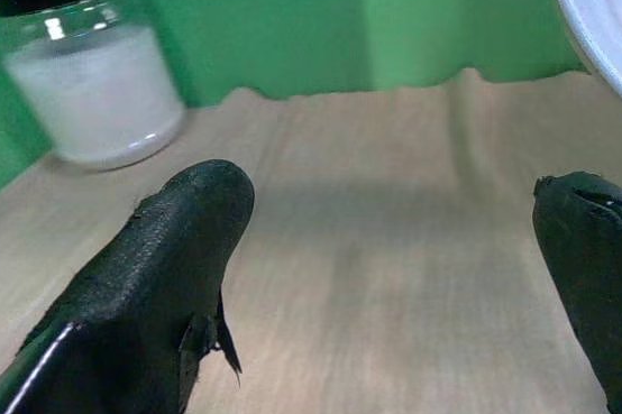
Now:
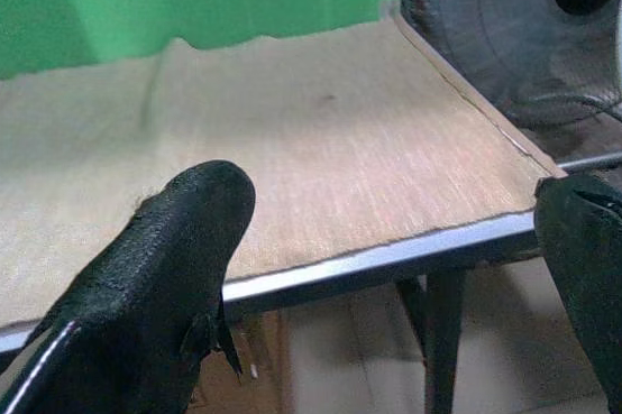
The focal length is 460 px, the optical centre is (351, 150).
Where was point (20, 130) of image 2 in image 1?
[314, 166]
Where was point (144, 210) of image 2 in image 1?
on the gripper
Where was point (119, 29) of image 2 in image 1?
[407, 54]
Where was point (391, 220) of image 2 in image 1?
out of view
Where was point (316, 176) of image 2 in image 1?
out of view
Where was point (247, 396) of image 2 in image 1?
out of view
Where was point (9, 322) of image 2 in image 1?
out of view
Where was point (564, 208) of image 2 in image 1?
on the gripper
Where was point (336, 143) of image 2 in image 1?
out of view
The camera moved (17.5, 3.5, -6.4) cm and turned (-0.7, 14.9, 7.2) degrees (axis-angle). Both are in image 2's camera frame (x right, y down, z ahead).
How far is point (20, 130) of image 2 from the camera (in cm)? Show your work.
Same point in image 1: (314, 166)
Lens distortion: small
With the camera's turn undone = (314, 166) rotated by (0.7, -14.9, -7.2) degrees = (191, 174)
Shift in x = 191 - 20 = 171 px
Pixels from centre = 191 - 351 = -160 px
Depth = (focal length · move right - pixels from centre · move ahead) / shift = (460 · 17.5 - (-160) · (-6.4)) / 171 = (8050 - 1024) / 171 = 7026 / 171 = 41.1 cm
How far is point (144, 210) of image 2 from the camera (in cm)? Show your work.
Same point in image 1: it moves with the camera, so can't triangulate
Depth by eye ≈ 7.5 cm
